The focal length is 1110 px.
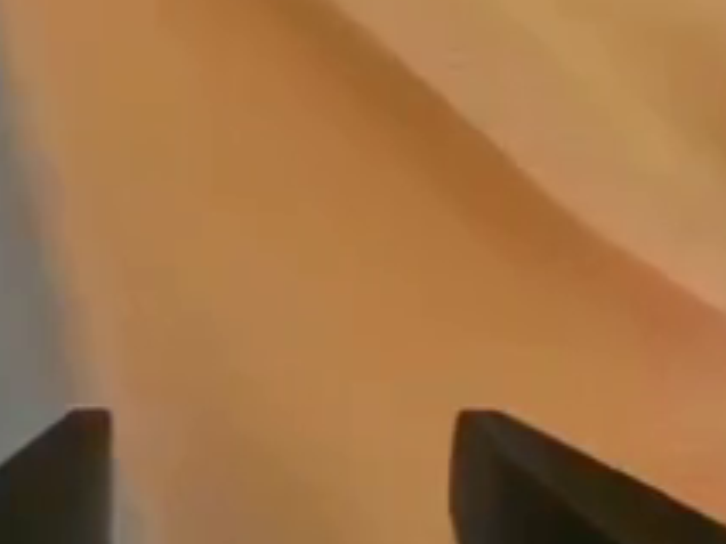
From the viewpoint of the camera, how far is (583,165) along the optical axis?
0.165m

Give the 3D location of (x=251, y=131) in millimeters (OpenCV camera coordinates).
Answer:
(-15, -19, 146)

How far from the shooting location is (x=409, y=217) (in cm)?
15.7

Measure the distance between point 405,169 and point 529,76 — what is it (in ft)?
0.072

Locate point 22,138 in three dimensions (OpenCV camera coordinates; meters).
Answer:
(-0.043, -0.017, 0.136)

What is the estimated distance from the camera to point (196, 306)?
14.7cm

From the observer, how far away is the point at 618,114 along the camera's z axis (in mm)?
167

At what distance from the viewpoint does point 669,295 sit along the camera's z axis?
174 mm

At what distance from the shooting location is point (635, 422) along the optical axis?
0.177 meters

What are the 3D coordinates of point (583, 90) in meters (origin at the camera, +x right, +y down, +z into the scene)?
(0.030, -0.026, 0.165)

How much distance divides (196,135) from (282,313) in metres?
0.027

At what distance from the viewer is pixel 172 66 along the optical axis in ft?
0.464

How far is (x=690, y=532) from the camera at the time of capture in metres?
0.082

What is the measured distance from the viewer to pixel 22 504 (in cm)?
7.8
